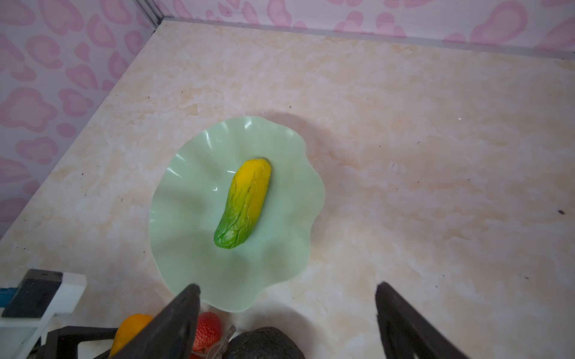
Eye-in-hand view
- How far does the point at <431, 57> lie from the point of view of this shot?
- Roughly 0.322 m.
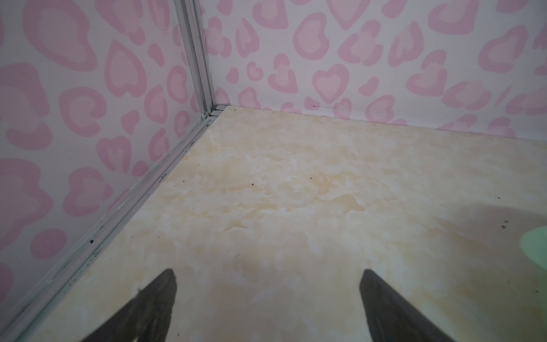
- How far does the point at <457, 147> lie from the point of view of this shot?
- Roughly 0.336 m.
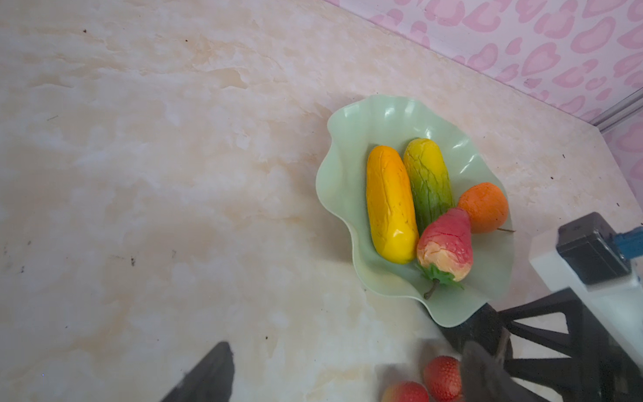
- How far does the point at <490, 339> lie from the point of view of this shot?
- Roughly 0.268 m.
